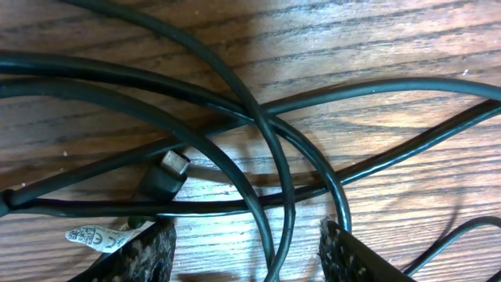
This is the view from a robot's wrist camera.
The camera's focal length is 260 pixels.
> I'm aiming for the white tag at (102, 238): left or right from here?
left
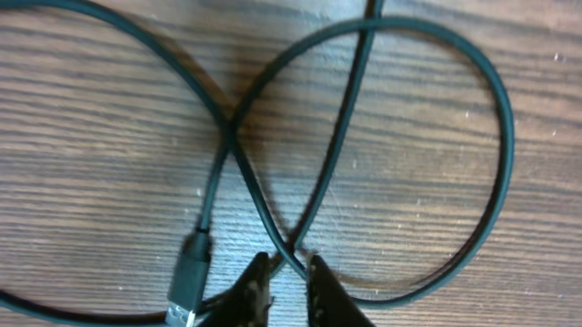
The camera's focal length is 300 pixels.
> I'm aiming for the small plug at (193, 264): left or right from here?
left
